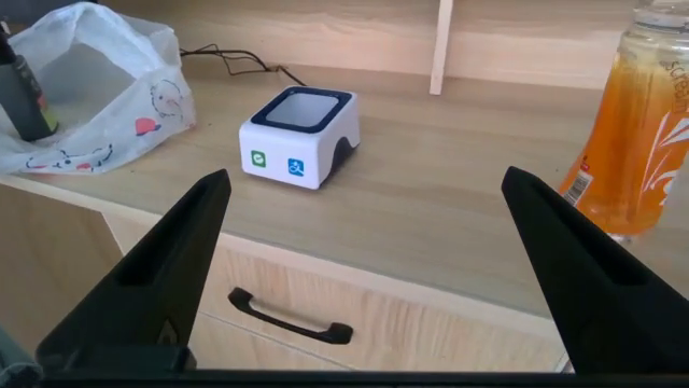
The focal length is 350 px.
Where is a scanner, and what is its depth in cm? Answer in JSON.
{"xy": [299, 137], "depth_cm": 33.7}
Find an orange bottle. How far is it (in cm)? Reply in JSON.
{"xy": [646, 128], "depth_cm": 22.7}
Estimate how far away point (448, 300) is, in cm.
24.9
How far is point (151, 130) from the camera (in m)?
0.429
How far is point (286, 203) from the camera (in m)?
0.344
